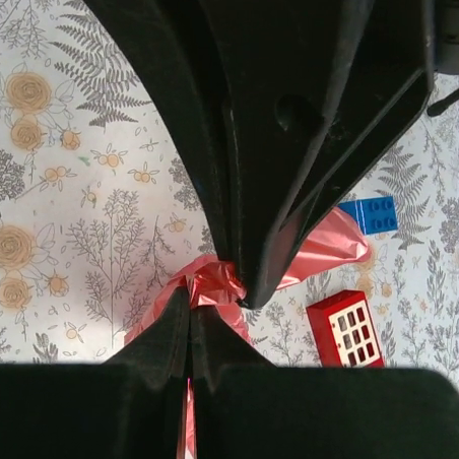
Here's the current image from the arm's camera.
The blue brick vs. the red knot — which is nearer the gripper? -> the red knot
